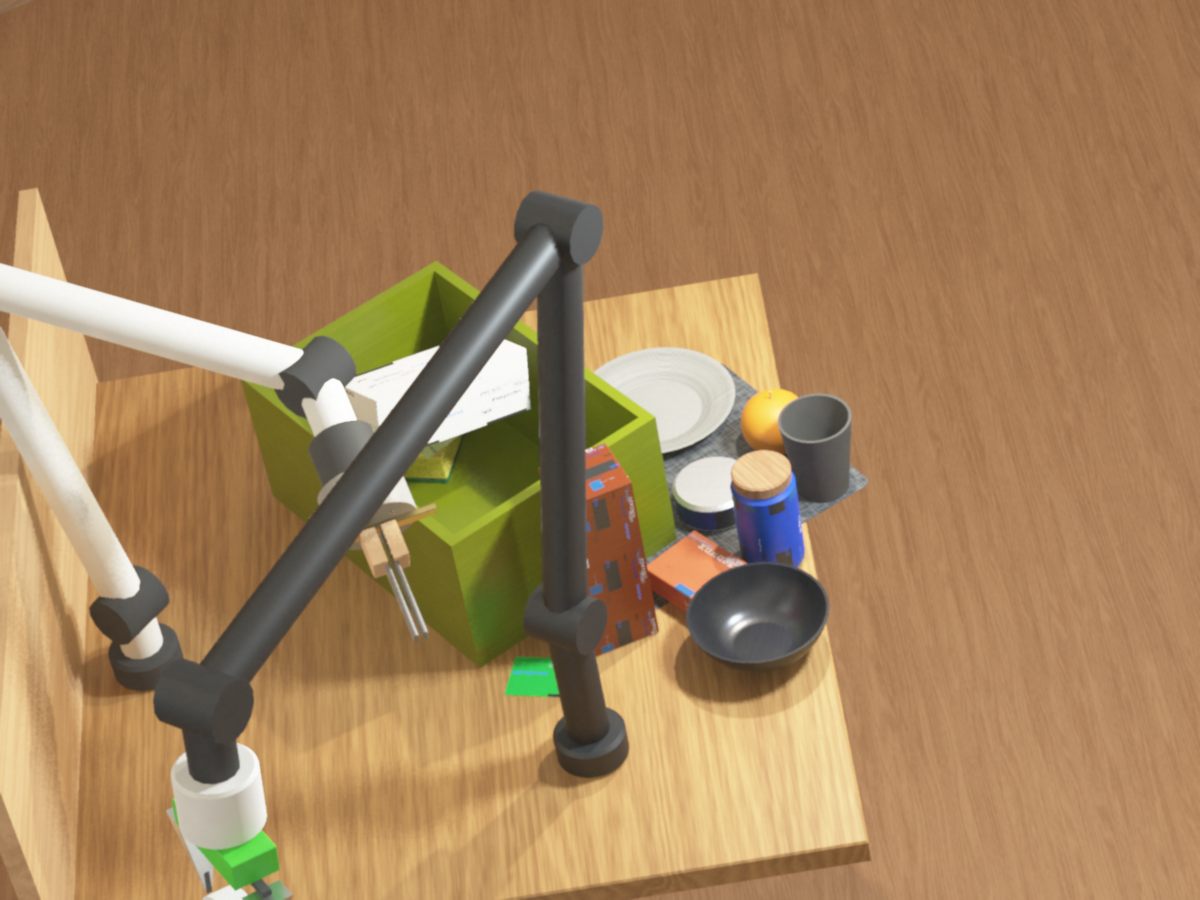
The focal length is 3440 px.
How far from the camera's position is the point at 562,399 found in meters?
3.112

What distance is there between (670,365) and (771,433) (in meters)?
0.206

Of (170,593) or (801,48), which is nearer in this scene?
(170,593)

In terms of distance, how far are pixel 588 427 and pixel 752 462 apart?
0.208 m

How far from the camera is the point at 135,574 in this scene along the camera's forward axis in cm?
347.6

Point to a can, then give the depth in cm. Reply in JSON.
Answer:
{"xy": [705, 494], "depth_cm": 357.7}

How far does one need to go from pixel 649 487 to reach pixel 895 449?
1.234 metres

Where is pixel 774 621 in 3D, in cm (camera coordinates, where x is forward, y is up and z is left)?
(346.7, -17.3, -17.6)

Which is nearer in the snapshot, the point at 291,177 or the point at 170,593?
the point at 170,593

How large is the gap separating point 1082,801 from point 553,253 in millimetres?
1445

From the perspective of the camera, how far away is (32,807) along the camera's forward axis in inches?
126.18

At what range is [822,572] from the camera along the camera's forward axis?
14.889 feet

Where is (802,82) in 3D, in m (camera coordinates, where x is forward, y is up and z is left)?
(5.373, 0.574, -0.316)

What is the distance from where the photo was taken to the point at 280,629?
2787mm

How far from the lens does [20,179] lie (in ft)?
17.982

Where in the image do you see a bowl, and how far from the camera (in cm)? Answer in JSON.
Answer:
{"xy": [758, 616], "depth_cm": 347.4}

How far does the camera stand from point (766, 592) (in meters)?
3.476

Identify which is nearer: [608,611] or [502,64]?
[608,611]

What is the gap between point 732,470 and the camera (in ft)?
11.369
